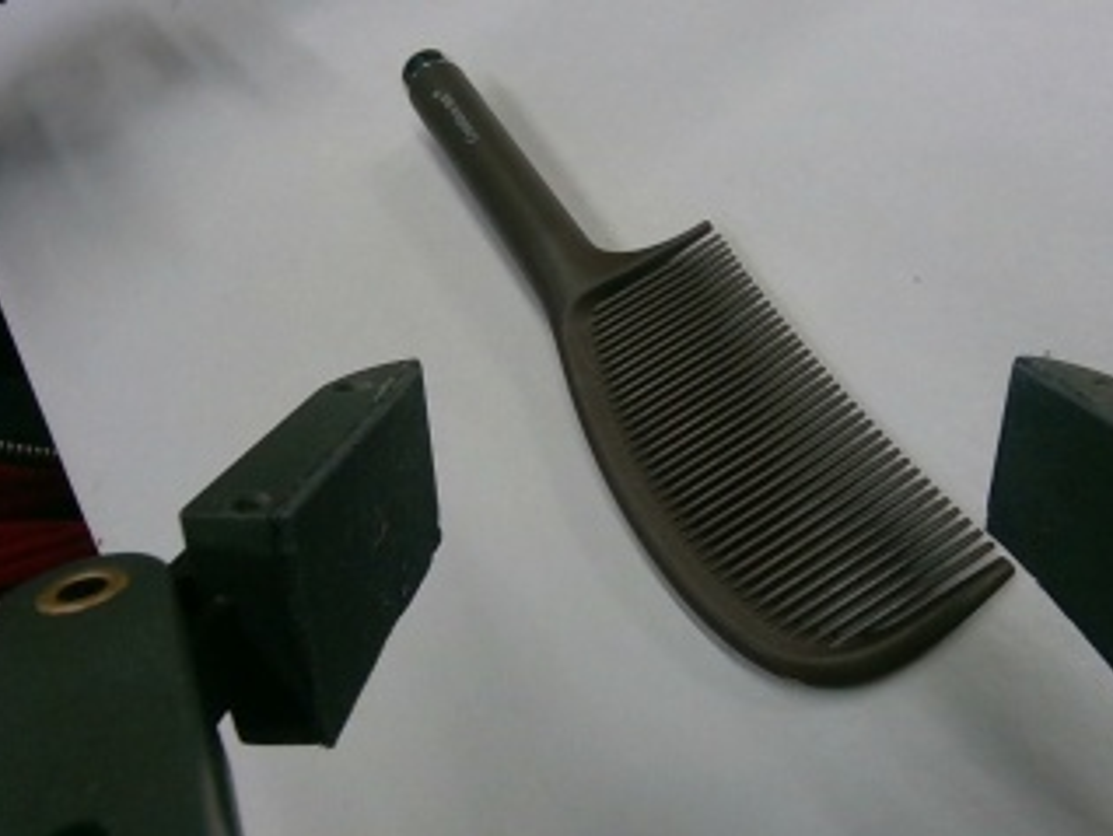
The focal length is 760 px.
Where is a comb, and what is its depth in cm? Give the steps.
Pixel: (729, 431)
Endpoints: (585, 430), (755, 280)
Size in the image = √((755 − 585)² + (430 − 280)²) = 227 px
Real size ≈ 5.3 cm
Depth = focal length × real size / size in the image = 760 × 5.3 / 227 = 17.7 cm
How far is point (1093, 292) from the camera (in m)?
0.152
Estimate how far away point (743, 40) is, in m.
0.220
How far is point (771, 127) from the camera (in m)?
0.201
